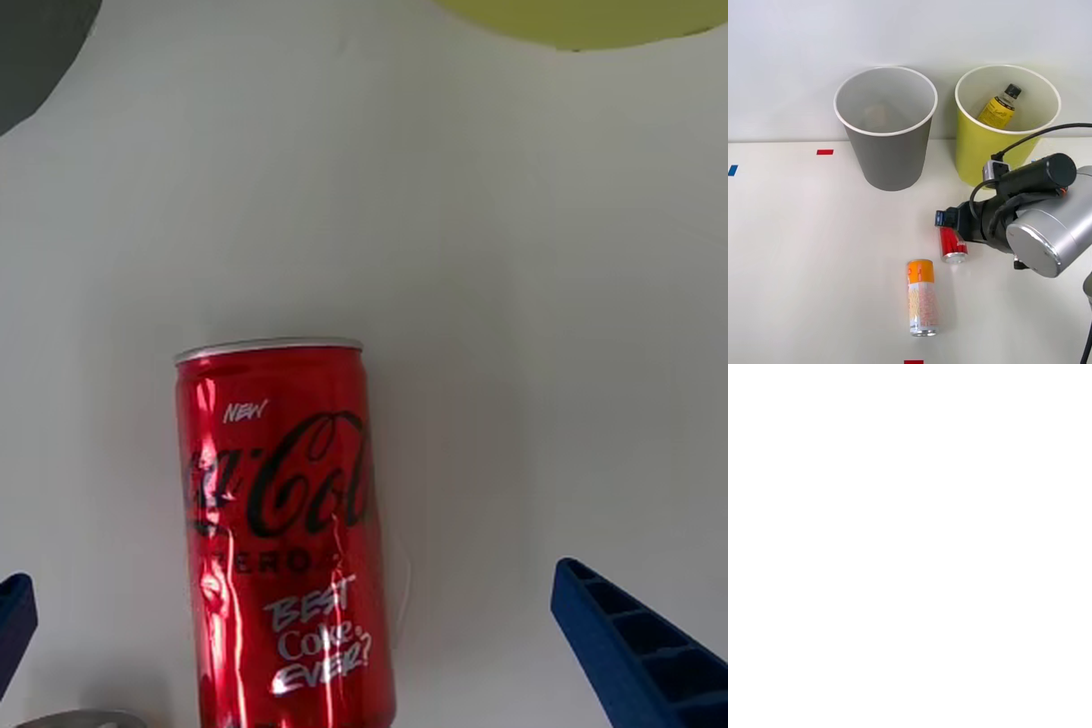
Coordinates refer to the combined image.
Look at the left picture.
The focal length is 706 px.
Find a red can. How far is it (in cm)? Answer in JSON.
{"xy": [283, 553], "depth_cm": 16.7}
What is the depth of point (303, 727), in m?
0.17
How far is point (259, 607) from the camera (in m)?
0.17
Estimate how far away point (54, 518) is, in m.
0.24
